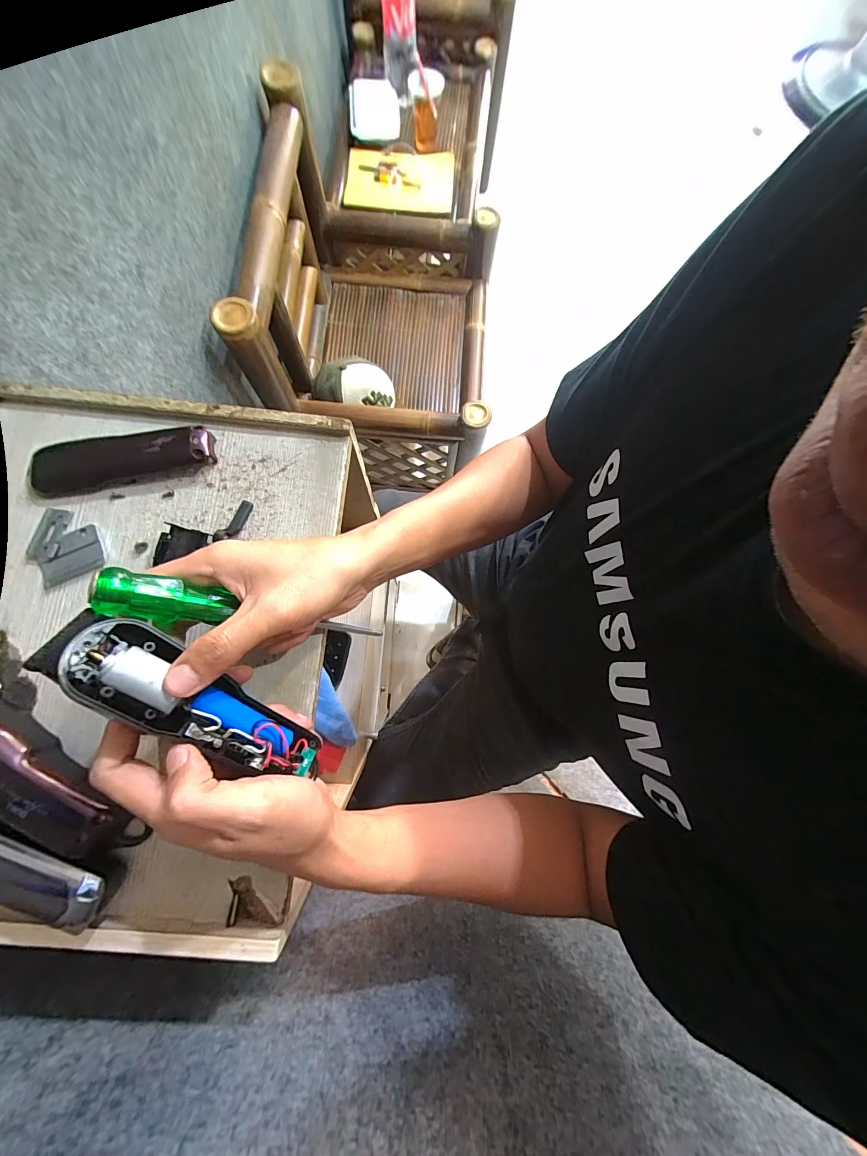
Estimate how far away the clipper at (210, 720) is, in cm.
22.3
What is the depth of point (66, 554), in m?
0.29
